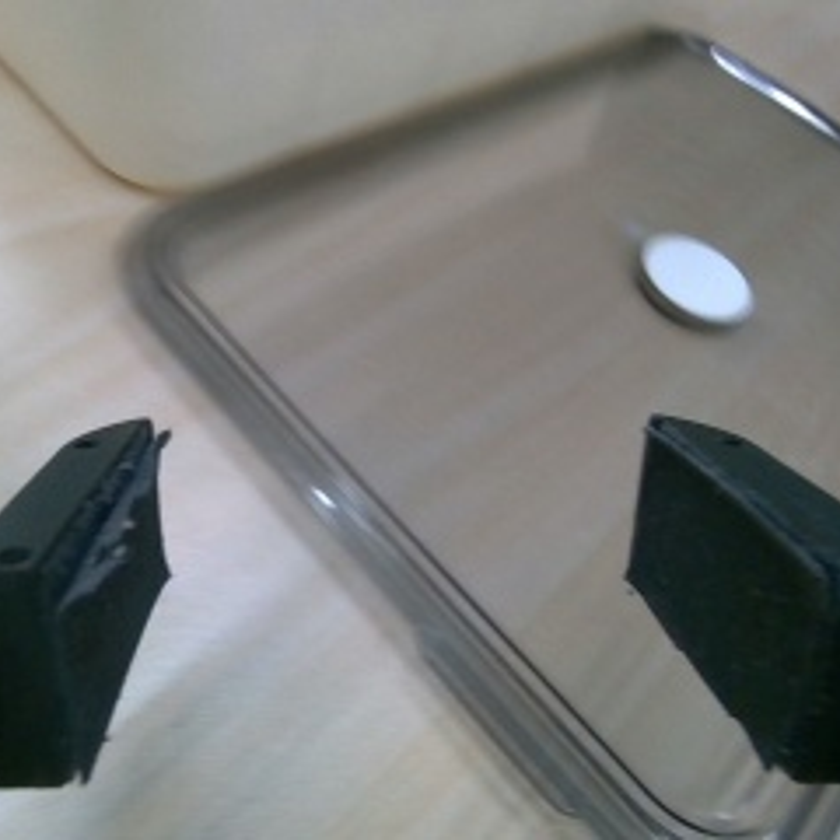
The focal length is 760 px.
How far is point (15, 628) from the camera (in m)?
0.067
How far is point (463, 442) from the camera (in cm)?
19.0
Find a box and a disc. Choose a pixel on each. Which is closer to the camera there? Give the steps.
Box: at (285, 89), depth ≈ 20.6 cm
Disc: at (694, 278), depth ≈ 24.1 cm
Depths: 20.6 < 24.1
Answer: box
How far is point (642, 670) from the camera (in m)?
0.166
